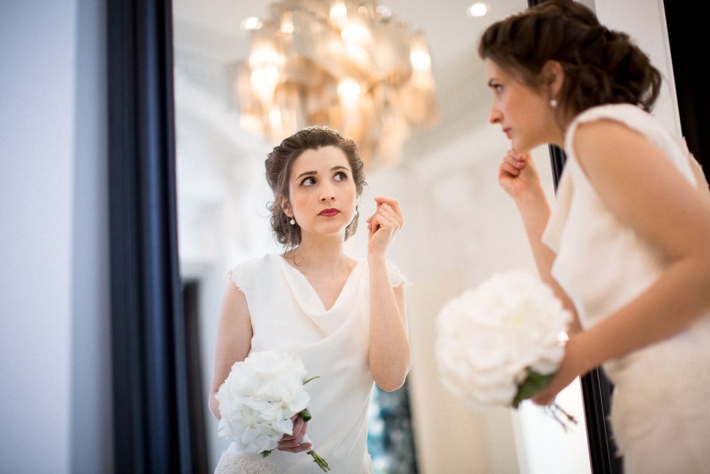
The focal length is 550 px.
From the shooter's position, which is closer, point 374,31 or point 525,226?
point 525,226

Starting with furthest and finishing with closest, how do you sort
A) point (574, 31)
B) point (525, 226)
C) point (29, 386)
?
point (29, 386), point (525, 226), point (574, 31)

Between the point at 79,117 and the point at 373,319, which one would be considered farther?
the point at 79,117

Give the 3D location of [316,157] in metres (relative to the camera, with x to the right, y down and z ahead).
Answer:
(-0.11, -0.23, 1.59)

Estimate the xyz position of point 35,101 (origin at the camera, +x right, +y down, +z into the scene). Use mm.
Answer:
(-1121, -475, 1929)

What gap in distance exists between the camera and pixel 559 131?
1.07 meters

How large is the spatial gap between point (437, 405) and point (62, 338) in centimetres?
127

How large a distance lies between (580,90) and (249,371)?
35.9 inches

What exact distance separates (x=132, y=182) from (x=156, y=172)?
99mm

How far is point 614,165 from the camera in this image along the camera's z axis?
0.90 meters

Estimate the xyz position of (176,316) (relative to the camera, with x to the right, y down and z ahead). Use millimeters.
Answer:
(-617, 275, 1896)

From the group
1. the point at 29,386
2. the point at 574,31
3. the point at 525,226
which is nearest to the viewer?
the point at 574,31

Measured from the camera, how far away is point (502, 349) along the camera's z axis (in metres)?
0.86

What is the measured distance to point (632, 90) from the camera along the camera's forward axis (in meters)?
1.06

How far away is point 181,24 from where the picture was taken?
2.07 meters

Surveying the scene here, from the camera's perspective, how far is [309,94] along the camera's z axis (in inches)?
76.8

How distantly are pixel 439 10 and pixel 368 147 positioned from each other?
56 centimetres

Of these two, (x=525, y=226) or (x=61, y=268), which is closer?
(x=525, y=226)

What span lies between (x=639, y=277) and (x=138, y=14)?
1.92 metres

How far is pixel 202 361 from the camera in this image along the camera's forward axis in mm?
1930

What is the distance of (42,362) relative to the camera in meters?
1.81

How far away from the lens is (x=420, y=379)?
5.88ft

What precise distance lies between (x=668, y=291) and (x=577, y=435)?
40.0 inches
